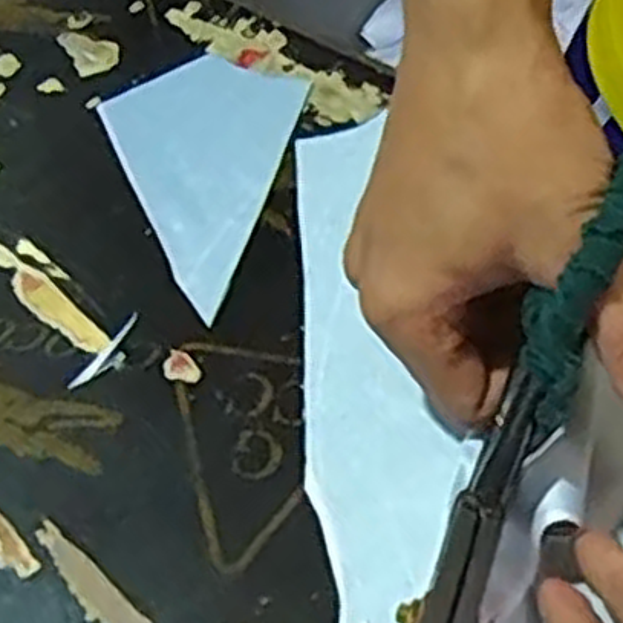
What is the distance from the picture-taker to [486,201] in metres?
0.301

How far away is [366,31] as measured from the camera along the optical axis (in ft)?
4.093

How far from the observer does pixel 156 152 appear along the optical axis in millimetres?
466

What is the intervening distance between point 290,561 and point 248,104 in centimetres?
23.3

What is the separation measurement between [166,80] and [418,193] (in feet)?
0.751

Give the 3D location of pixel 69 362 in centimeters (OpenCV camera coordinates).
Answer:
(-9.2, 1.9, 38.6)

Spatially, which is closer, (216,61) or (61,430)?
(61,430)

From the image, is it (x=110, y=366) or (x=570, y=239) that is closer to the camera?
(x=570, y=239)

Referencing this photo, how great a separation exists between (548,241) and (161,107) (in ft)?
0.825

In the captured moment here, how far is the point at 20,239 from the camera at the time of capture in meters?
0.429

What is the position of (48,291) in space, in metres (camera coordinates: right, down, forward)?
(-0.107, -0.008, 0.410)

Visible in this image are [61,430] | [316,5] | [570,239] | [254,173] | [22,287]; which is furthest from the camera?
[316,5]

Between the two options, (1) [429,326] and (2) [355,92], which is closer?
(1) [429,326]

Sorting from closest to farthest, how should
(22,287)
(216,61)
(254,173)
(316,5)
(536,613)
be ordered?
1. (536,613)
2. (22,287)
3. (254,173)
4. (216,61)
5. (316,5)

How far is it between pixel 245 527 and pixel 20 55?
11.72 inches

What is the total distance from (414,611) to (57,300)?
7.42 inches

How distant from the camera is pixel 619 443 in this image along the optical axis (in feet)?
1.141

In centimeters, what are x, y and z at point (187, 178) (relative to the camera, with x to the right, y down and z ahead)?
(-5.6, -6.0, 45.4)

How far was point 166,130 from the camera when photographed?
1.564 ft

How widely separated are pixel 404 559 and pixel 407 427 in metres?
0.050

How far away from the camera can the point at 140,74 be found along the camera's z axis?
1.644 ft

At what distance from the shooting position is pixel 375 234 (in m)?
0.328

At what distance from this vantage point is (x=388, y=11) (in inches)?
49.57
